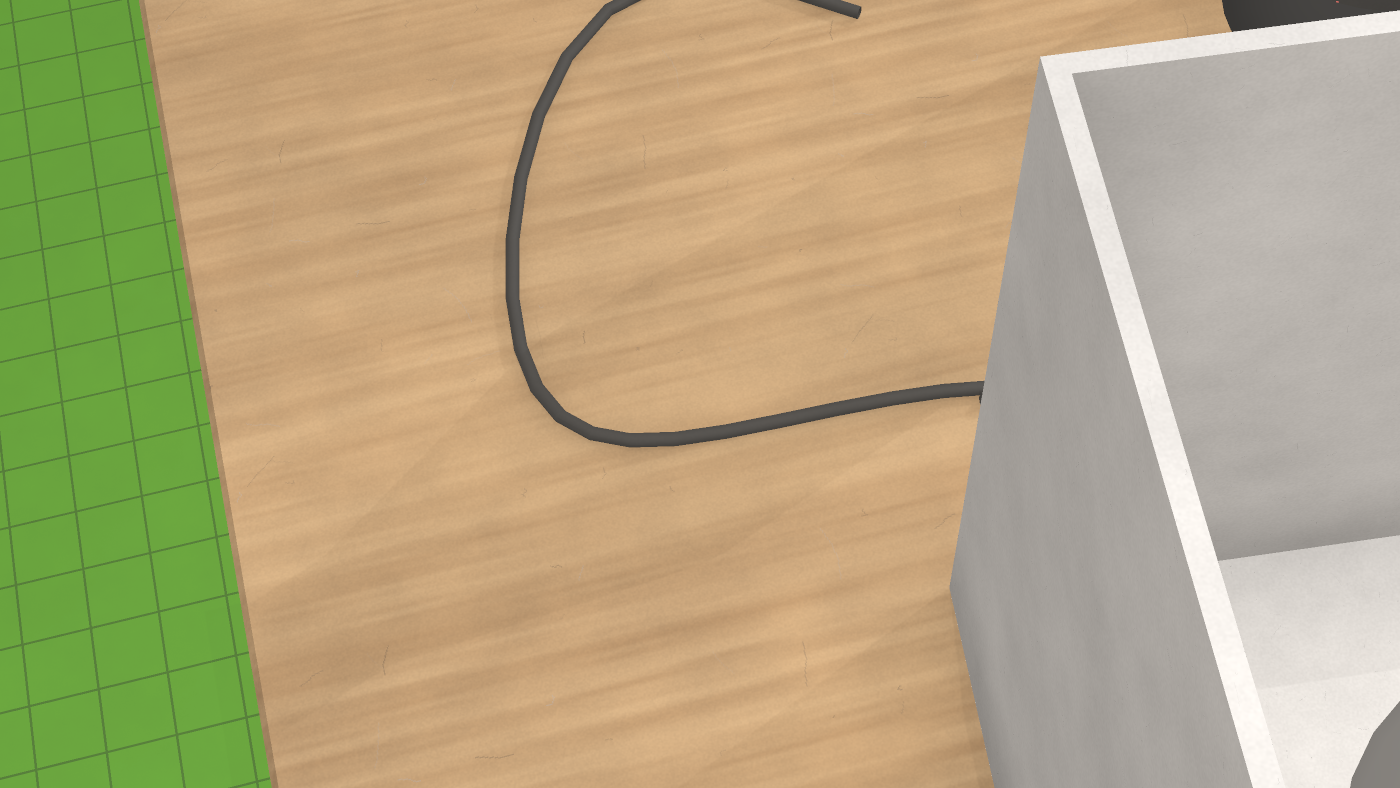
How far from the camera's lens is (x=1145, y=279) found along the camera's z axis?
1.487 ft

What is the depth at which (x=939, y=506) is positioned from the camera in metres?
0.59

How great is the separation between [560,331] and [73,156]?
0.99 metres

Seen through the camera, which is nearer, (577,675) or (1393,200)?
(1393,200)

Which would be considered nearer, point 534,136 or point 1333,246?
point 1333,246

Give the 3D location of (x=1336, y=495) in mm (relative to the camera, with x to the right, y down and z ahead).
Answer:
(164, 26, 556)

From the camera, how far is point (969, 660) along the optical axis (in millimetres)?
564

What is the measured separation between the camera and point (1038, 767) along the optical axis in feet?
1.60

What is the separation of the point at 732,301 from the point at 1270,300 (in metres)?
0.20

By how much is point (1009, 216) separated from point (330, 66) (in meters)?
0.22

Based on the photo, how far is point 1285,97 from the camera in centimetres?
40.6

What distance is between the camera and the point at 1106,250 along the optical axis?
0.37m

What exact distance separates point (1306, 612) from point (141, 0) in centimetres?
40.7

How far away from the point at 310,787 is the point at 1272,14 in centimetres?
36.1

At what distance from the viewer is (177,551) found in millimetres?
1355

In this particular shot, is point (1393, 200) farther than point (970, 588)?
No

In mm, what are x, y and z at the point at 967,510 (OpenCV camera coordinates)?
(66, 29, 535)

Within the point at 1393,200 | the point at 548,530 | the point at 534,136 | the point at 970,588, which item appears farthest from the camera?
the point at 534,136

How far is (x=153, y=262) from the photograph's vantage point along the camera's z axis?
4.819 feet

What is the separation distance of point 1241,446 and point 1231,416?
0.02 m

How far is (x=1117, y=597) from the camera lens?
1.277ft

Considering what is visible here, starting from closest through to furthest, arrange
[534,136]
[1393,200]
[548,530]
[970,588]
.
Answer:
1. [1393,200]
2. [970,588]
3. [548,530]
4. [534,136]

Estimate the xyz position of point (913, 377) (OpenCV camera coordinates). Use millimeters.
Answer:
(61, -5, 615)
